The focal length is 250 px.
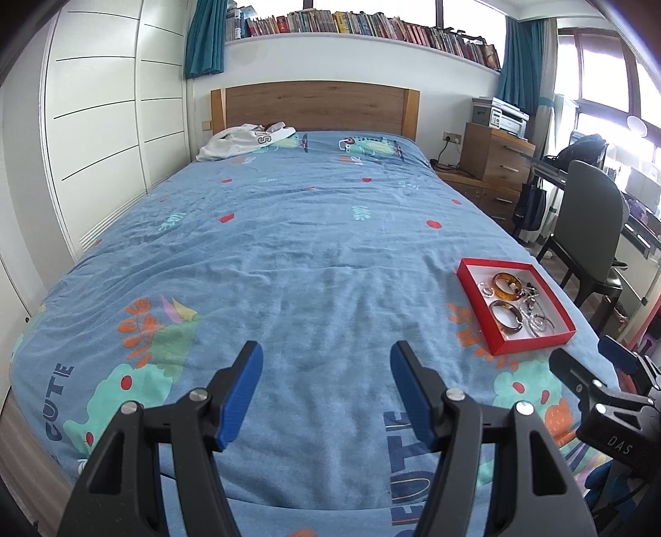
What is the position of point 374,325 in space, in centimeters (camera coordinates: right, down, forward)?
(6.8, 6.8, 35.7)

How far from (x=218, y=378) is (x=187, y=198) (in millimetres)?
866

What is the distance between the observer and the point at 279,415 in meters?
0.254

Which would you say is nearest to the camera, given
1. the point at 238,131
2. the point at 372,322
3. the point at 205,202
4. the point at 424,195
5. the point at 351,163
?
the point at 372,322

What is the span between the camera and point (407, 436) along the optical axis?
236 millimetres

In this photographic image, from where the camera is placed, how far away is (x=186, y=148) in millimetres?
1678

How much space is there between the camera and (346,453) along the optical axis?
222mm

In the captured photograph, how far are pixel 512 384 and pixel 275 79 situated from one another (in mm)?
2098

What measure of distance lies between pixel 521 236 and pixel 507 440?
2.296 m

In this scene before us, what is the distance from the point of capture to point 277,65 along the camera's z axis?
136.1 centimetres

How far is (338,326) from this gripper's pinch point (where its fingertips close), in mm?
231

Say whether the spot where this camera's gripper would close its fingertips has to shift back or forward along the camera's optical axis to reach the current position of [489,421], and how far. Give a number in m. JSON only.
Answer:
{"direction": "back", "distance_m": 0.069}

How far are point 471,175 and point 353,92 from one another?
1.097 meters

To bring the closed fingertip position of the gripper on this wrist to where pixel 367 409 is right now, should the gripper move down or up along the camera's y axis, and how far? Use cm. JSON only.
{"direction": "down", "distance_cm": 11.5}

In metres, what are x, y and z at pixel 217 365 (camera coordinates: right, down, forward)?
(-0.145, 0.115, 0.299)

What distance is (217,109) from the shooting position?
1.504 metres

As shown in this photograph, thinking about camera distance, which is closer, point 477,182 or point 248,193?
point 248,193

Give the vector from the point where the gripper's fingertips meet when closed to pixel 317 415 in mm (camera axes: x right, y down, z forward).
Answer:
(-11, 119, 124)

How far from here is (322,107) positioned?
5.067ft

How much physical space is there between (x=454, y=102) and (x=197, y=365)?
2276 mm

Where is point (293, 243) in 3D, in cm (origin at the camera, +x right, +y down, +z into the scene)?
(-7.0, -7.1, 51.3)

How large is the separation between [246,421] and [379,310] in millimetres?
247

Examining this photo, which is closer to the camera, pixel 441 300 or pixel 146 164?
pixel 441 300

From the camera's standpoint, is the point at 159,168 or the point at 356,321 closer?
the point at 356,321

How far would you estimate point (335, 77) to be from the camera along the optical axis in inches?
56.11

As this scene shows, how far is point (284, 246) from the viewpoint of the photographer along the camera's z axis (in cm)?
50.4

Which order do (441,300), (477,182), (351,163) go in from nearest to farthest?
(441,300), (351,163), (477,182)
